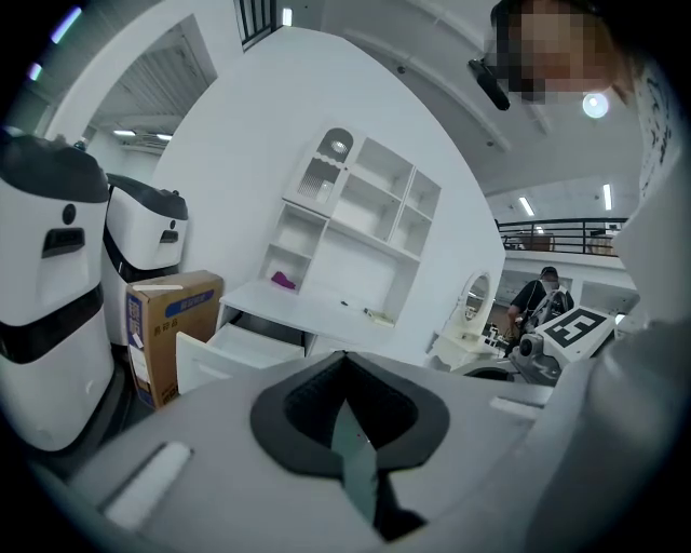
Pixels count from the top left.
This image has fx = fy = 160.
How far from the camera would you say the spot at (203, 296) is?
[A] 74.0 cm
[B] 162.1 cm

A

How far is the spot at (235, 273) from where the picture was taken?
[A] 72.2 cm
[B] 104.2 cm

B

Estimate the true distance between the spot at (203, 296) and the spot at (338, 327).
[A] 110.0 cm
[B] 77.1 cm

B

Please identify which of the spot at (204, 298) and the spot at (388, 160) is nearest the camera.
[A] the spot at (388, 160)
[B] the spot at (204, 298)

B

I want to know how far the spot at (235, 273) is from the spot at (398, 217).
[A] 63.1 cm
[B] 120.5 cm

B

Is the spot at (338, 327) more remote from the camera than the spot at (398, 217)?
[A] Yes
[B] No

B

